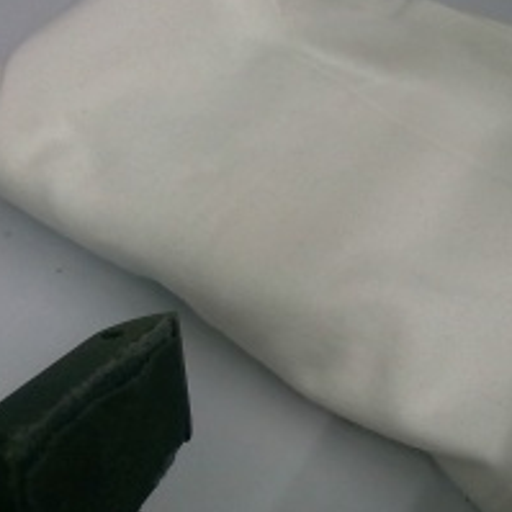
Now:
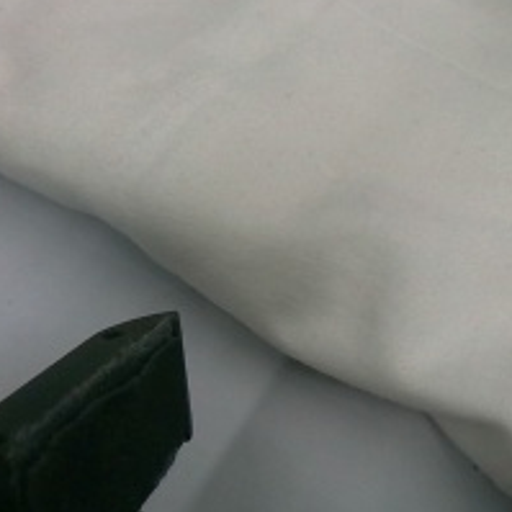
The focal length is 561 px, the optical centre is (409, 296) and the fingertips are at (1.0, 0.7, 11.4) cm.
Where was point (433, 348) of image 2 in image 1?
[433, 398]
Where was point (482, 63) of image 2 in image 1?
[481, 152]
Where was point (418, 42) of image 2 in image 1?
[426, 134]
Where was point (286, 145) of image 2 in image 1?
[315, 227]
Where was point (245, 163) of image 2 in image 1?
[282, 242]
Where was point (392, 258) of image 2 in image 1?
[400, 323]
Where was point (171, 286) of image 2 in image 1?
[216, 341]
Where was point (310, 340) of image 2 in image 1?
[331, 390]
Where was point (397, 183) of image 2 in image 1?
[406, 259]
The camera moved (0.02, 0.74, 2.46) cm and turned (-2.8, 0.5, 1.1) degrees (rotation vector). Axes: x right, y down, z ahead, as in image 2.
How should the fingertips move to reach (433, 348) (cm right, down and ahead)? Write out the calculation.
In image 1: (433, 398)
Lens distortion: small
Without the rotation = (433, 398) rotated by (2.8, -0.5, -1.1) degrees = (430, 369)
Disparity in y = 369 - 348 = 21 px
Pixels from centre = 369 - 296 = 73 px
Depth = (focal length · move down - pixels from centre · move ahead) / disparity = (561 · 0.74 - 73 · 2.46) / 21 = (415.14 - 179.58) / 21 = 235.56 / 21 = 11.2 cm
Right of the camera = (x - centre x) · depth / focal length = (433 - 409) · 11.2 / 561 = 0.5 cm
Down from the camera = (y - centre y) · depth / focal length = (348 - 296) · 11.2 / 561 = 1.0 cm
Offset = (right, down, depth) - fingertips = (0.5, 1.0, 11.2) - (1.0, 0.7, 11.4) = (-0.5, 0.3, -0.2) cm
Would the fingertips close on that exact spot? yes
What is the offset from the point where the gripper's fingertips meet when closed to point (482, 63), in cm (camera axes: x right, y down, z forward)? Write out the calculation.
In image 1: (481, 152)
Lens distortion: small
Without the rotation = (481, 152) rotated by (2.8, -0.5, -1.1) degrees = (474, 121)
Disparity in y = 121 - 63 = 58 px
Pixels from centre = 121 - 296 = -175 px
Depth = (focal length · move down - pixels from centre · move ahead) / disparity = (561 · 0.74 - (-175) · 2.46) / 58 = (415.14 - (-430.5)) / 58 = 845.64 / 58 = 14.6 cm
Right of the camera = (x - centre x) · depth / focal length = (482 - 409) · 14.6 / 561 = 1.9 cm
Down from the camera = (y - centre y) · depth / focal length = (63 - 296) · 14.6 / 561 = -6.1 cm
Offset = (right, down, depth) - fingertips = (1.9, -6.1, 14.6) - (1.0, 0.7, 11.4) = (0.9, -6.8, 3.2) cm
Would the fingertips close on that exact spot? no
